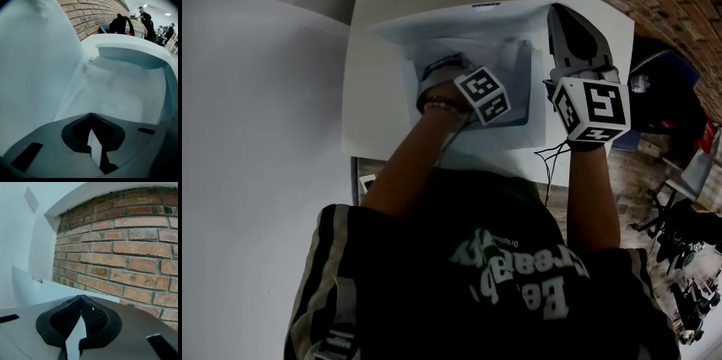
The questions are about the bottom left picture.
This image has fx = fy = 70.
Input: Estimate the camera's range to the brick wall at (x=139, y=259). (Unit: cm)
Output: about 24.3 centimeters
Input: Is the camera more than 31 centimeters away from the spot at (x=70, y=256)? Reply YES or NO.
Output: YES
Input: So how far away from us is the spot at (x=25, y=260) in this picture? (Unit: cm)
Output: about 42.8 centimeters
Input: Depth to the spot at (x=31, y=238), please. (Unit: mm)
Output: about 381 millimeters
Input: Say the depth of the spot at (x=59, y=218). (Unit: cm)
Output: about 49.7 centimeters
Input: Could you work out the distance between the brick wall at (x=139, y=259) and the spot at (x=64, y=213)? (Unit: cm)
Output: about 63.6 centimeters
